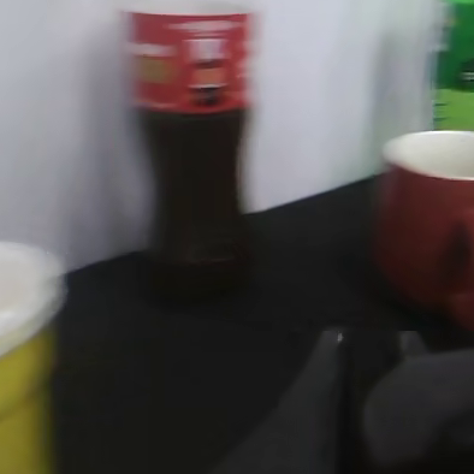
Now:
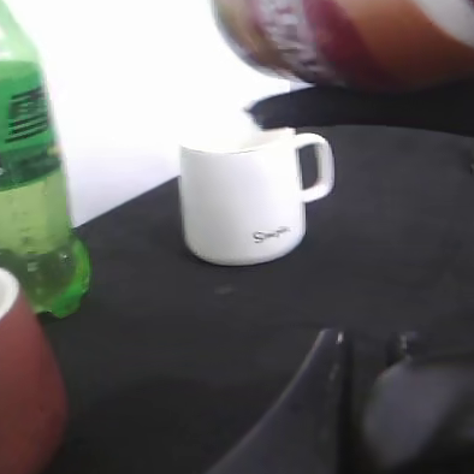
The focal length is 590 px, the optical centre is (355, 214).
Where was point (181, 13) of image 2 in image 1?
out of view
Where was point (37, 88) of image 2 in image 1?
out of view
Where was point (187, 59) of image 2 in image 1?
out of view
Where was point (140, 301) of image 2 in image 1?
out of view
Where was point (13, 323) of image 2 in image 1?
out of view
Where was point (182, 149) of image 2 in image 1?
out of view
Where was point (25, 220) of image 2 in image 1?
out of view
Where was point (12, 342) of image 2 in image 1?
out of view
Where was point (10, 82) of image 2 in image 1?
out of view
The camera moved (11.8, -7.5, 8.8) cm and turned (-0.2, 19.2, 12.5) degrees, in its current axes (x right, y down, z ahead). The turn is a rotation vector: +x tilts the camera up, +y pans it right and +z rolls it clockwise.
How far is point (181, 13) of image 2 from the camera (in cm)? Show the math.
Match in image 1: out of view, so can't triangulate
Estimated depth ≈ 56.4 cm
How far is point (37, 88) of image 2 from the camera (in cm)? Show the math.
Match in image 1: out of view, so can't triangulate
Estimated depth ≈ 33.4 cm
